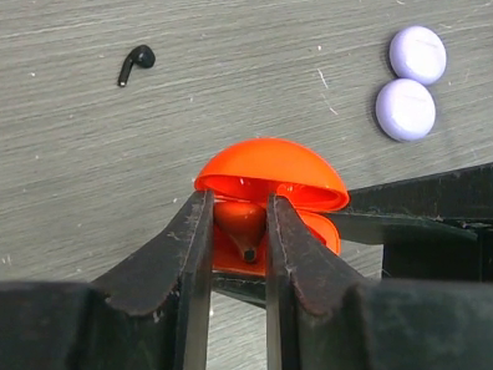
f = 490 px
**What forward advance puts the fingertips level with the small black earbud at pixel (143,55)? I need it in inches.**
6.7in.

**Horizontally speaking, is the small black earbud at pixel (143,55) right of the tool tip? Answer yes or no.**
No.

